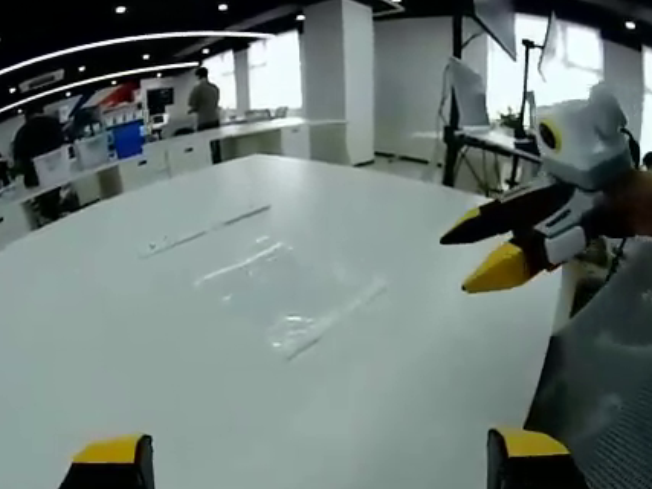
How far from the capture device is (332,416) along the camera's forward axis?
235 millimetres

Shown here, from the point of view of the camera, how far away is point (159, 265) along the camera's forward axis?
476 mm

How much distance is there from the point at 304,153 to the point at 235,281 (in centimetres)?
316.9

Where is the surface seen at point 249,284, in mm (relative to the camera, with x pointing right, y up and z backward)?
(-101, -52, -417)

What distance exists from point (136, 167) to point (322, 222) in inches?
80.26

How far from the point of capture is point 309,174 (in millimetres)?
967

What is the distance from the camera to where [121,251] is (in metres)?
0.536

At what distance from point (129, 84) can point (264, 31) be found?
9.167 feet

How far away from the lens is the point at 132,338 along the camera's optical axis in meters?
0.317

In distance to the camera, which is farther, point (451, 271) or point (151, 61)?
point (151, 61)

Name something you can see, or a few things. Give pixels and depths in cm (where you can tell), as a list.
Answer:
- white table [46, 365]: 25.9 cm
- clear resealable bag [292, 295]
- thin clear strip [206, 231]

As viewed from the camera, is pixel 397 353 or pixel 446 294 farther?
pixel 446 294

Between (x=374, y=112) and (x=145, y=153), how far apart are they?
385.8 centimetres

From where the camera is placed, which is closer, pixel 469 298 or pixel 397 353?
pixel 397 353

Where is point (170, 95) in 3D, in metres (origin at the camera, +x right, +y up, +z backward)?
(-2.352, 2.396, -4.244)

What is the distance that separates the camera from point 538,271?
19.9 centimetres

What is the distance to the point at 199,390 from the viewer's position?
25.6 cm

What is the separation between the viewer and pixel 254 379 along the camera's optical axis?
0.271 m
